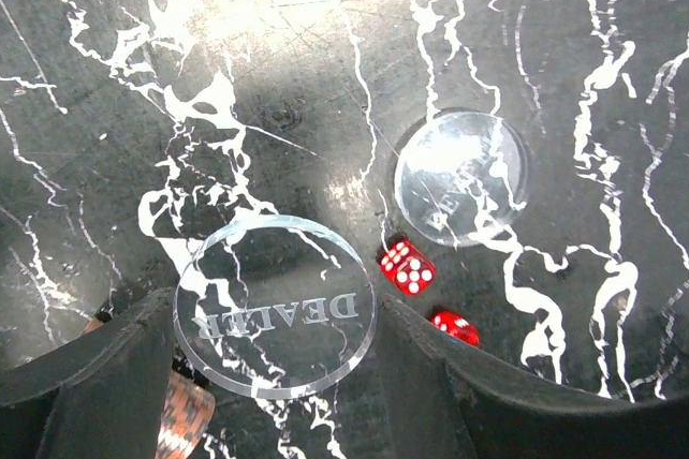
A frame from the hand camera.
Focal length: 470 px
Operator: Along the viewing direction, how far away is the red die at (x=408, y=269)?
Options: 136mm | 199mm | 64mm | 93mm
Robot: 199mm
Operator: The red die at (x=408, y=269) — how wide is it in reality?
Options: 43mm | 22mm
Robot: 22mm
